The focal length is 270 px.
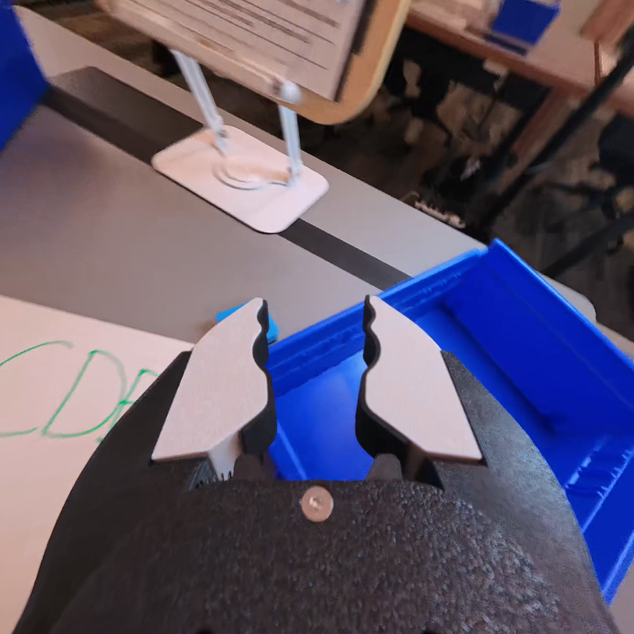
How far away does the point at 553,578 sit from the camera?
4.4 cm

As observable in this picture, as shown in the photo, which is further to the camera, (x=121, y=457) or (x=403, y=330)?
(x=403, y=330)

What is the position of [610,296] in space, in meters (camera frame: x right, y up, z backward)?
(1.750, 0.125, -1.585)

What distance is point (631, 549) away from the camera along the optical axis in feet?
0.52

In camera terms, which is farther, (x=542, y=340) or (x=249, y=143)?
(x=249, y=143)

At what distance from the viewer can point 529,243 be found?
1666 millimetres

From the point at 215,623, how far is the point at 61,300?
0.34 metres

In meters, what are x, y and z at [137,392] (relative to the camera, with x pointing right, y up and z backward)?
(-0.163, -0.069, -0.242)

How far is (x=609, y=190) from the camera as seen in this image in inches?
66.72

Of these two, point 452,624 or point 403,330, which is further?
point 403,330

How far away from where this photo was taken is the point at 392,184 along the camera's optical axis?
67.82 inches

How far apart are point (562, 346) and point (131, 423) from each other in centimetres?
34.9

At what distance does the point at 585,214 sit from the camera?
1905 millimetres

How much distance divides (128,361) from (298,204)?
29.7cm

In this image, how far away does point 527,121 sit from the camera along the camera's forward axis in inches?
51.36

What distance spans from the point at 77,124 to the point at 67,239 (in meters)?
0.23

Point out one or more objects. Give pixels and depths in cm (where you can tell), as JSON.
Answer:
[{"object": "tabletop", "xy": [103, 247], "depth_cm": 31.0}, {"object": "blue bin", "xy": [514, 309], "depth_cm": 28.6}, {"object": "eraser", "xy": [271, 326]}, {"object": "document stand", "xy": [240, 178], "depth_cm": 39.3}]

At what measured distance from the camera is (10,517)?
189mm
